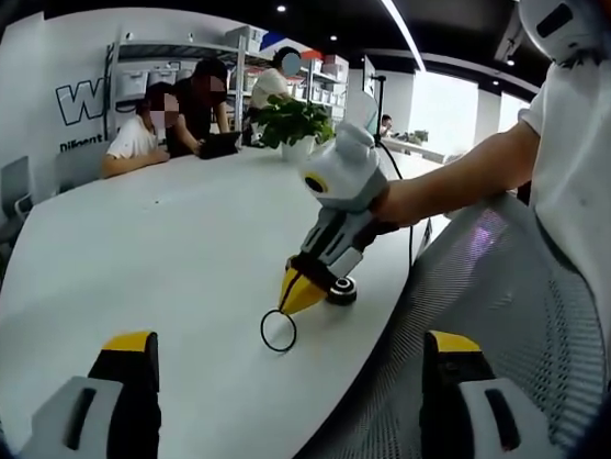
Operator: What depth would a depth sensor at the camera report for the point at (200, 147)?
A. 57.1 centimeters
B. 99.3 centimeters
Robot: B. 99.3 centimeters
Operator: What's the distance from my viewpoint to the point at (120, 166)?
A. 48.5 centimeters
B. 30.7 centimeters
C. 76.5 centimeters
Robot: C. 76.5 centimeters
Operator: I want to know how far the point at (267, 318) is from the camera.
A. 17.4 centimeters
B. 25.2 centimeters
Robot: B. 25.2 centimeters
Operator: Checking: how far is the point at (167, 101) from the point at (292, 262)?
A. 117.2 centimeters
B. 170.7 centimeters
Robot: A. 117.2 centimeters
